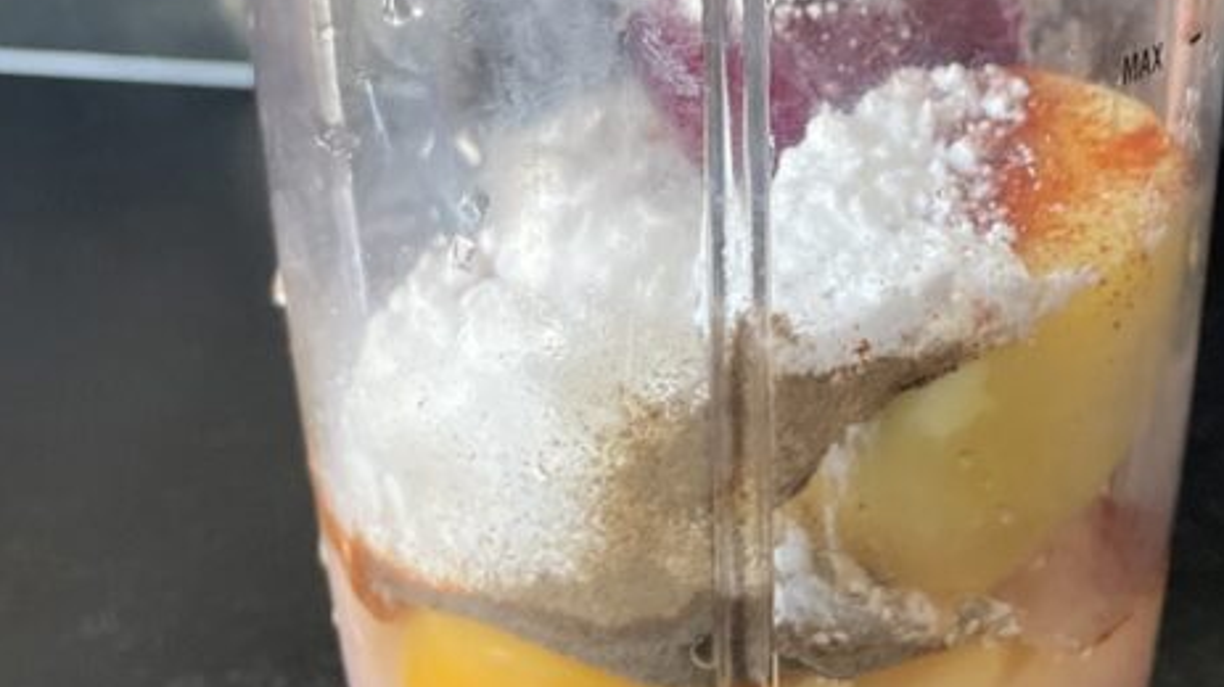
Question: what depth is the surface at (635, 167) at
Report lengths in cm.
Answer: I'd say 32.6 centimetres.

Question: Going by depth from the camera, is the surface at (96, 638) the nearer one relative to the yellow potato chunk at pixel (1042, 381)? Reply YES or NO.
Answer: NO.

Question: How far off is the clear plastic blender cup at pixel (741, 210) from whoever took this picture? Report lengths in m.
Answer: It's roughly 0.323 metres from the lens.

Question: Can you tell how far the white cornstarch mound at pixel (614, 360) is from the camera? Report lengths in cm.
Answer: It's about 32.2 centimetres away.

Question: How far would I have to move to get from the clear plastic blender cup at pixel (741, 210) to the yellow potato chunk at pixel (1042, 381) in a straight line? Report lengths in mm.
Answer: I get 33 millimetres.

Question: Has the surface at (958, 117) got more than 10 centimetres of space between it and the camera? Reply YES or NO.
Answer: YES.

